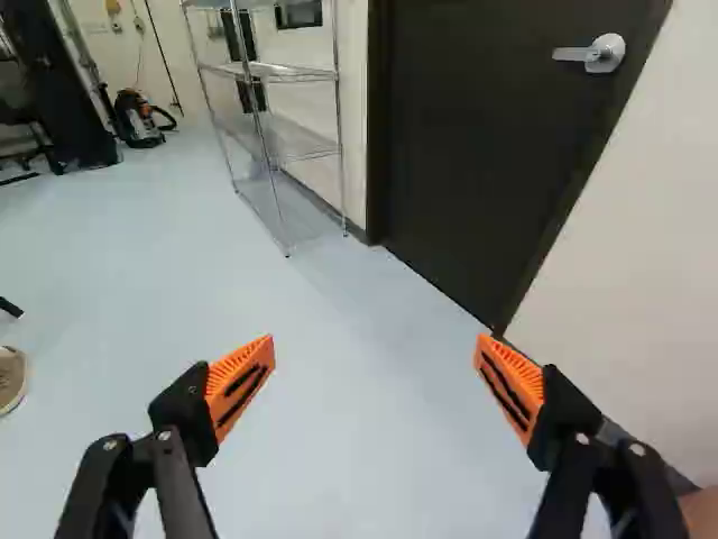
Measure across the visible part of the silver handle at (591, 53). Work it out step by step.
Actual span ~ 15.6 cm
Edges: (552, 53), (624, 53)
Apparent span = 624 - 552 = 72 px
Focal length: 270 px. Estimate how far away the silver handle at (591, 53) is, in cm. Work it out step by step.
Distance from the camera = focal length * actual span / apparent span = 270 * 15.6 / 72 = 58.5 cm
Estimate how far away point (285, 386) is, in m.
0.951
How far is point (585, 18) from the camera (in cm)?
57.0
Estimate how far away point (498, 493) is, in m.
0.714
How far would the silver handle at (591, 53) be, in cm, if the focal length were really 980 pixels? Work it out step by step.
Distance from the camera = focal length * actual span / apparent span = 980 * 15.6 / 72 = 212.3 cm
